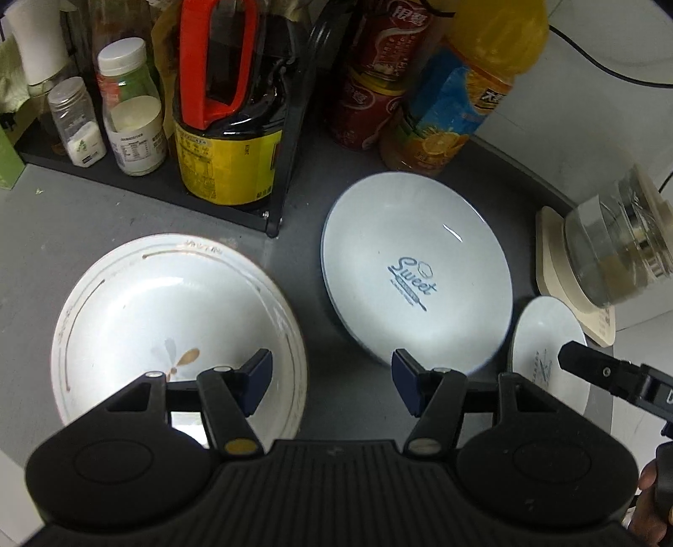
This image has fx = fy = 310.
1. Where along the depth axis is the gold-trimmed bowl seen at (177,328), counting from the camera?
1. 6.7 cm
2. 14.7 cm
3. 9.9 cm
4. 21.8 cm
4
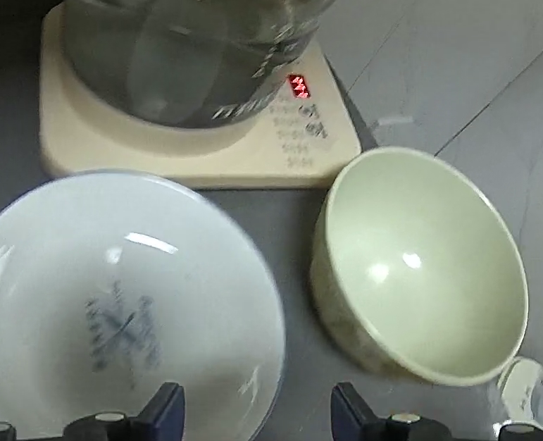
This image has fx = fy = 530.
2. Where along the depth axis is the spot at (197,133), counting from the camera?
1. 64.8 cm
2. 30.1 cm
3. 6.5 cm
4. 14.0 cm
2
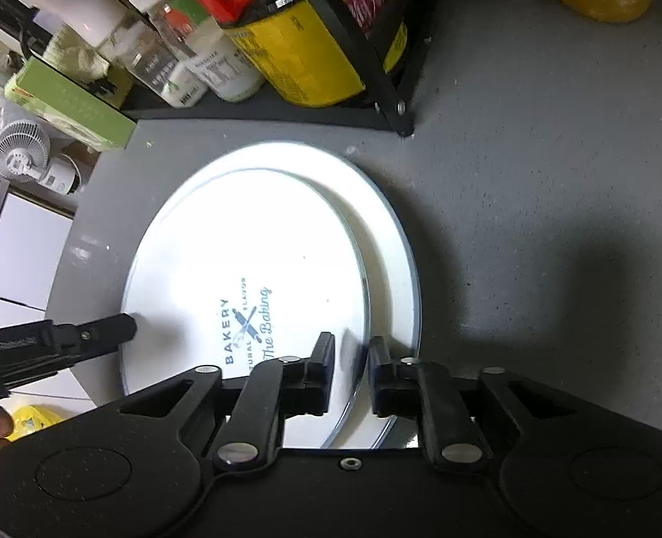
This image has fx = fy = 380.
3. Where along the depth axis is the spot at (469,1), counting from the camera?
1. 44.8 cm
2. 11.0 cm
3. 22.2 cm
3
